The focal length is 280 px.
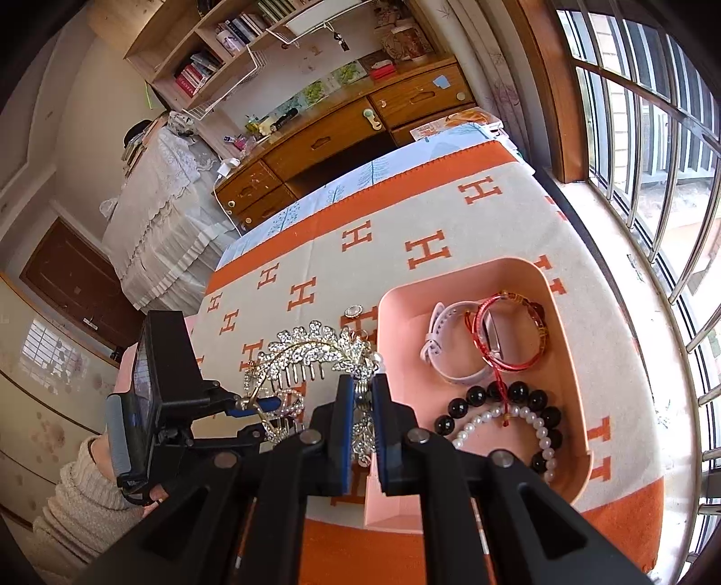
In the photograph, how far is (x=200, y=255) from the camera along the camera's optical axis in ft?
4.327

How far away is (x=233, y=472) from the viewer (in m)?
0.062

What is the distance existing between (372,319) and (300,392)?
10.7 centimetres

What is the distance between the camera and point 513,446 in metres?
0.150

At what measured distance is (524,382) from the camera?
168mm

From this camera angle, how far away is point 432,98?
2.321ft

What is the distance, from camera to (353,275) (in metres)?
0.329

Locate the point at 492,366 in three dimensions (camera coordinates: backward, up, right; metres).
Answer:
(-0.165, -0.037, 0.086)

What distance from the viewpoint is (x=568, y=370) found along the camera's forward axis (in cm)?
12.6

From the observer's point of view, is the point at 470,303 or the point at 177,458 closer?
the point at 177,458

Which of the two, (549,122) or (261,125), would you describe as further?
(261,125)

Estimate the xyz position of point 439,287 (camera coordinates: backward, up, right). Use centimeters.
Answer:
(-21.2, 1.8, 6.2)

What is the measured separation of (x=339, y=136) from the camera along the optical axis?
87.5 centimetres

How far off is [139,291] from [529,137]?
260.2 centimetres

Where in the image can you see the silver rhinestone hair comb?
(316,356)

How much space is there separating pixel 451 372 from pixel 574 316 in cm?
11.2

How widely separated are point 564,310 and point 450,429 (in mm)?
130

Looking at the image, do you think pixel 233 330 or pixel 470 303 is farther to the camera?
pixel 233 330

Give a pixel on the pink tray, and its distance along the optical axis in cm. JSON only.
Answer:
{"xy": [469, 289], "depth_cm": 20.8}
